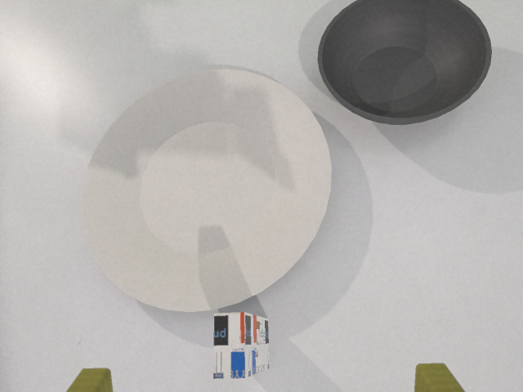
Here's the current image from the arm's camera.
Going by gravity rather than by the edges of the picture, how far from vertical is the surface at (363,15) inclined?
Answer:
28 degrees.
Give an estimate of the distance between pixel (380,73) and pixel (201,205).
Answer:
166 mm.
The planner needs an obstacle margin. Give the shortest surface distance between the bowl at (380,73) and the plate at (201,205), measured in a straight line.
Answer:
19 mm.
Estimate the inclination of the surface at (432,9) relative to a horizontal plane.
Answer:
62 degrees.
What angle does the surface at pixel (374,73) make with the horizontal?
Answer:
0 degrees.
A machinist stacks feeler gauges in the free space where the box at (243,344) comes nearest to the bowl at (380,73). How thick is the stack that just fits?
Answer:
139 mm.
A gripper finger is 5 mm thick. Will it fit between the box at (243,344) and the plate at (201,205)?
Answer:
Yes.
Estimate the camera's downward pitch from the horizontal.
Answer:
67 degrees.
